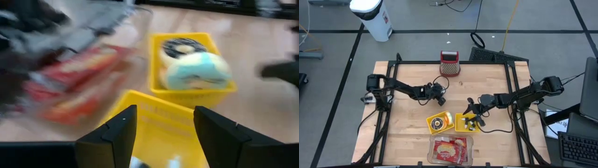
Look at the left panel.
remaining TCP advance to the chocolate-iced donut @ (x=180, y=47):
162 mm
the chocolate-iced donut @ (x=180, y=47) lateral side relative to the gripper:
Right
